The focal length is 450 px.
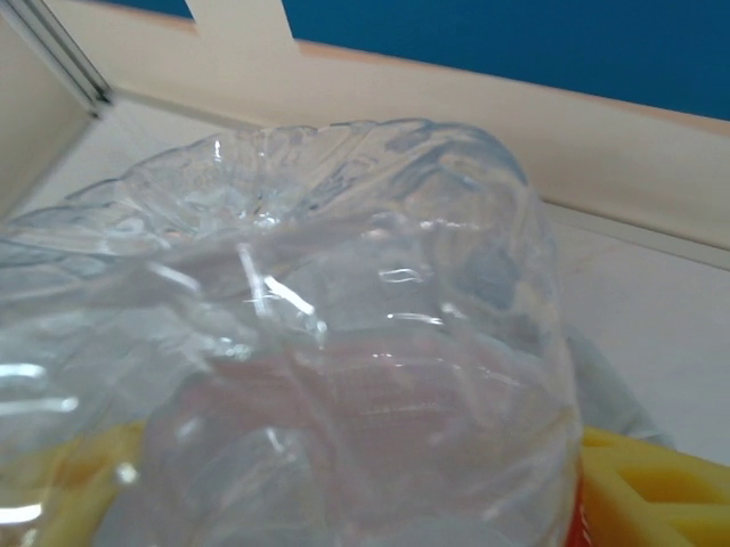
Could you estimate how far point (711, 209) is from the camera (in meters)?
0.391

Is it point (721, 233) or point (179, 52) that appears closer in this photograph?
point (721, 233)

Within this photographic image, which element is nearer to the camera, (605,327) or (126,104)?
(605,327)

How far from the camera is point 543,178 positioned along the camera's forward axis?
44.8cm

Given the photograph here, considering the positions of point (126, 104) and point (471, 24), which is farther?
point (126, 104)

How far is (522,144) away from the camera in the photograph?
42.3cm

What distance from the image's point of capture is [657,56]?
0.306 metres

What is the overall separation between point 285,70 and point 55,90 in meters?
0.402

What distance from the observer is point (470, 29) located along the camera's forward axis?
348 mm

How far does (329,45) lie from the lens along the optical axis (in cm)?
42.4

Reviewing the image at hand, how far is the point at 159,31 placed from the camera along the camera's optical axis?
20.24 inches

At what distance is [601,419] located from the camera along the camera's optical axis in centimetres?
36.1

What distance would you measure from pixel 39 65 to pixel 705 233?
32.77 inches

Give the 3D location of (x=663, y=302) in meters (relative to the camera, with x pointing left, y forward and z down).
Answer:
(-0.269, 0.398, 0.026)

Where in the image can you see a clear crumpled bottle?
[342,342]

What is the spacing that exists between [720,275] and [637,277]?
0.071 metres

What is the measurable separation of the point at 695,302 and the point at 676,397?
0.091 meters

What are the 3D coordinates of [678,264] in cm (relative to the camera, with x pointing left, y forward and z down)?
(-29.3, 41.2, -0.8)
